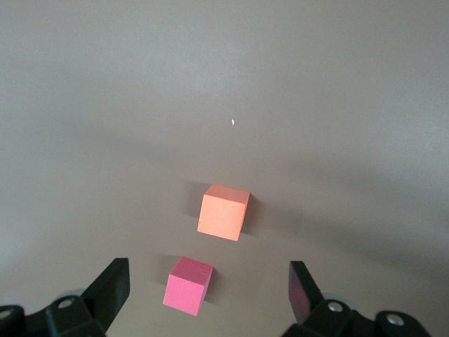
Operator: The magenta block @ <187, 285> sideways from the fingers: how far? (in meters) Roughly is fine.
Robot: 0.05 to the left
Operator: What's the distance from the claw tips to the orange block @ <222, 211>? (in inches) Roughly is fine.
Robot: 9
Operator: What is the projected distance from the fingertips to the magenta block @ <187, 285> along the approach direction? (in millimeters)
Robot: 258
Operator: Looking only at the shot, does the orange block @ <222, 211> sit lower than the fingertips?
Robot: no
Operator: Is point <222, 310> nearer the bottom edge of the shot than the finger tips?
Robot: yes
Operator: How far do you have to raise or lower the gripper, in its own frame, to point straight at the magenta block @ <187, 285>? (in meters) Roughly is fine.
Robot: 0.14 down
